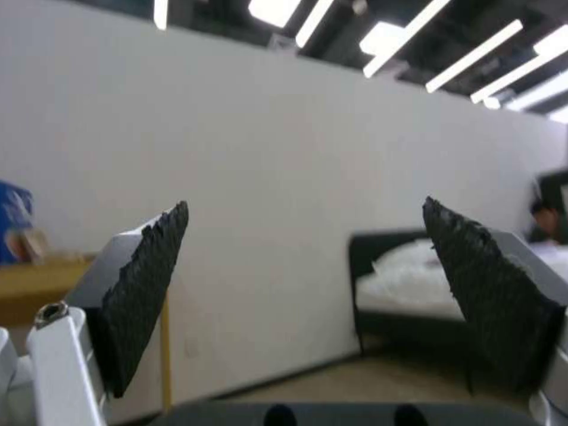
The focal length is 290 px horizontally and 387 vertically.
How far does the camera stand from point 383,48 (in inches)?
194.01

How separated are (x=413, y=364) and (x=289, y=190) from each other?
1.405 m

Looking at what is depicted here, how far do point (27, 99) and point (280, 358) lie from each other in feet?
6.888

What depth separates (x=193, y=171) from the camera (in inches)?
82.50

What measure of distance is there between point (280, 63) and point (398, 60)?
12.477 ft

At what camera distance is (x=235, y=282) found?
7.069ft

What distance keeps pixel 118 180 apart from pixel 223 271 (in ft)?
2.729

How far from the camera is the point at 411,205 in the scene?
9.535ft

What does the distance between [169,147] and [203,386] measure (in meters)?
1.274

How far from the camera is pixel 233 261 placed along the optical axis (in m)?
2.161

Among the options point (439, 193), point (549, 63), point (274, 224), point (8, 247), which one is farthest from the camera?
point (549, 63)

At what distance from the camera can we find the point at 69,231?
1755 millimetres

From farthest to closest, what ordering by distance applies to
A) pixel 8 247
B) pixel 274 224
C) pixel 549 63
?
pixel 549 63 > pixel 274 224 > pixel 8 247

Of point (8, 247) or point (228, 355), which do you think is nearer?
point (8, 247)

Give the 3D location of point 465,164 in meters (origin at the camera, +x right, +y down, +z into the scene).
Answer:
(2.080, -0.417, 3.305)

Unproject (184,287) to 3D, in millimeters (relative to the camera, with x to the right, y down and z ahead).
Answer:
(-690, 385, 2008)

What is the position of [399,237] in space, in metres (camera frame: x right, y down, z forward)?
(1.086, 0.174, 2.722)

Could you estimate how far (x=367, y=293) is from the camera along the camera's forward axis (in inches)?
92.63

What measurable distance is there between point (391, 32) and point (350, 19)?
70.4 cm

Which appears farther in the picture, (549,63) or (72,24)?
(549,63)

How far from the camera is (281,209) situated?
2.348 meters

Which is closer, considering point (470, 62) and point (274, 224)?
point (274, 224)

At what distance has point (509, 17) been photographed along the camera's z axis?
15.657ft
